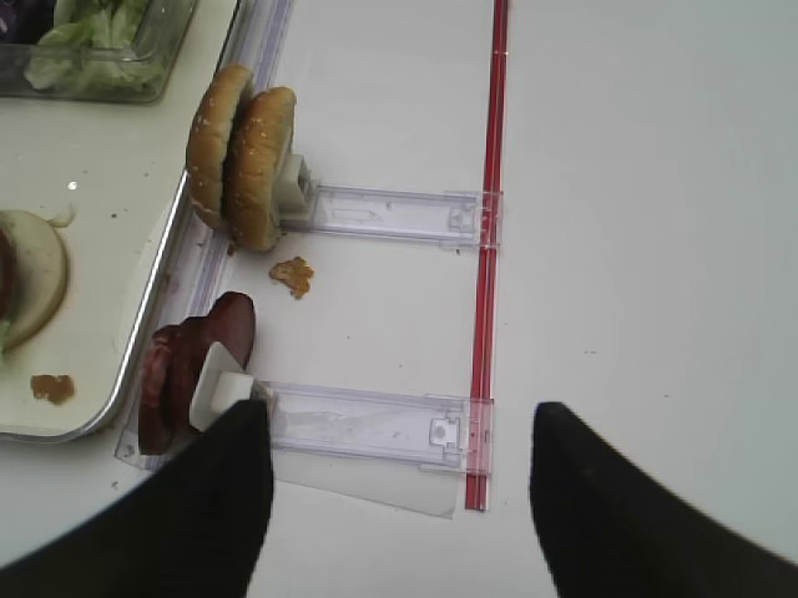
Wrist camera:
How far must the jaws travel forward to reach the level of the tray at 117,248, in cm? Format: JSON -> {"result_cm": 25.1}
